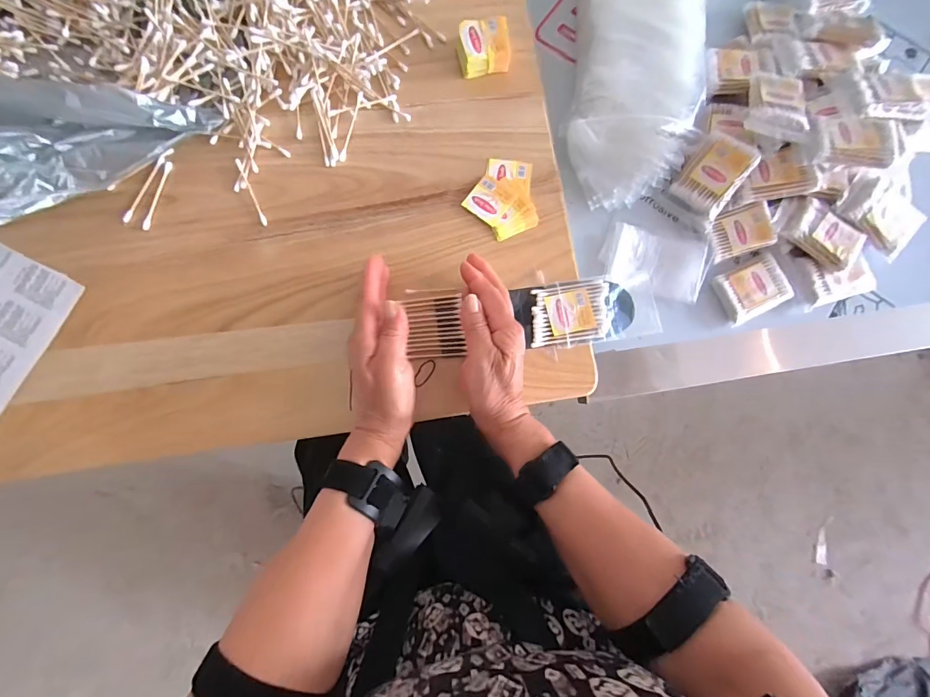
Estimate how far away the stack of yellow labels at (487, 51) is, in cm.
42.9
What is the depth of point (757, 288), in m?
0.46
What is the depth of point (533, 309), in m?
0.40
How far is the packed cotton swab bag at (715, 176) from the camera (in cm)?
46.0
